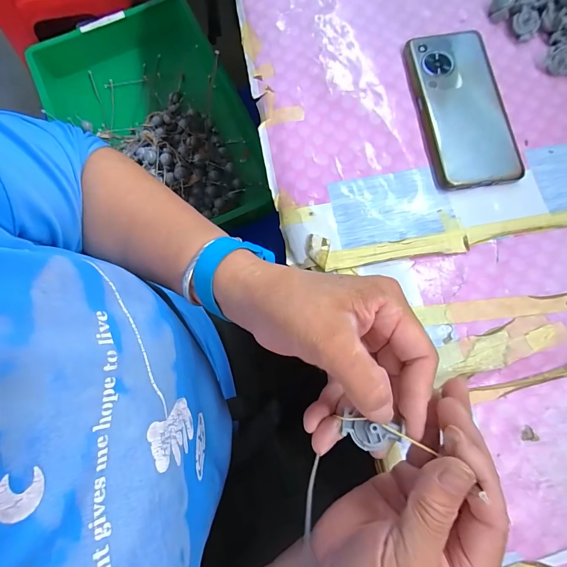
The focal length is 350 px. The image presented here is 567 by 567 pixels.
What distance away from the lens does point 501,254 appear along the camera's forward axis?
31.0 cm

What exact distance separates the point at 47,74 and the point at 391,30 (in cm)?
80.7

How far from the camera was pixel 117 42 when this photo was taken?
79.3 cm

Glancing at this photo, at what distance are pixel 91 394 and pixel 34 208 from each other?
0.408ft

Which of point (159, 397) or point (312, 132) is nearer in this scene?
point (159, 397)

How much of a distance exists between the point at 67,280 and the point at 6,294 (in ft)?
0.102

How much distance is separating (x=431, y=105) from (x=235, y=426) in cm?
37.2

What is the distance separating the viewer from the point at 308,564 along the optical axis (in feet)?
0.706

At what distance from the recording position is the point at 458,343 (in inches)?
11.53

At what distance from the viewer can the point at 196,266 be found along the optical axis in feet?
0.813

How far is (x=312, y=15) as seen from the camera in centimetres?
37.4

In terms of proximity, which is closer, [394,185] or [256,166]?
[394,185]

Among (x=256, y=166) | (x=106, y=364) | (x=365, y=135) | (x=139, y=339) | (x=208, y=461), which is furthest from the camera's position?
(x=256, y=166)

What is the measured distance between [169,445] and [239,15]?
0.440m

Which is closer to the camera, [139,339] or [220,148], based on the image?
[139,339]

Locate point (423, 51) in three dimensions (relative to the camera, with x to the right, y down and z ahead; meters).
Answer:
(0.140, -0.231, 0.349)

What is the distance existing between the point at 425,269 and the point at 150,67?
83.6 centimetres

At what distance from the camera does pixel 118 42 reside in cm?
79.3

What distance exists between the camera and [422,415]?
0.196m

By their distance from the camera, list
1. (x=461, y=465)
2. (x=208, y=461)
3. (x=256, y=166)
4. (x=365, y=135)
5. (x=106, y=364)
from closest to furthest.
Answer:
1. (x=461, y=465)
2. (x=106, y=364)
3. (x=208, y=461)
4. (x=365, y=135)
5. (x=256, y=166)

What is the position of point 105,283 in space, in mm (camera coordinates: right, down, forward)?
(-112, 0, 221)

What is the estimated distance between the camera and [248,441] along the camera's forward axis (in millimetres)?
365

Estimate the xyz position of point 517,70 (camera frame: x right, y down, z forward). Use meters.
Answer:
(0.236, -0.215, 0.355)
